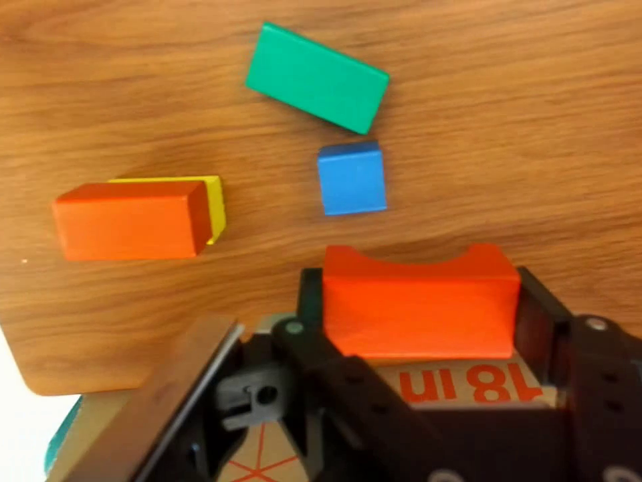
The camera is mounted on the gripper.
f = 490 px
- the red arch-shaped block at (421,314) distance to camera: 15.2 cm
- camera-to-small blue block at (352,180) distance: 23.3 cm
- the green block at (317,77) distance from lens: 21.8 cm
- the red-orange rectangular block at (128,225) camera range: 21.7 cm
- farther from viewpoint pixel (205,393) vs pixel (574,94): pixel (574,94)
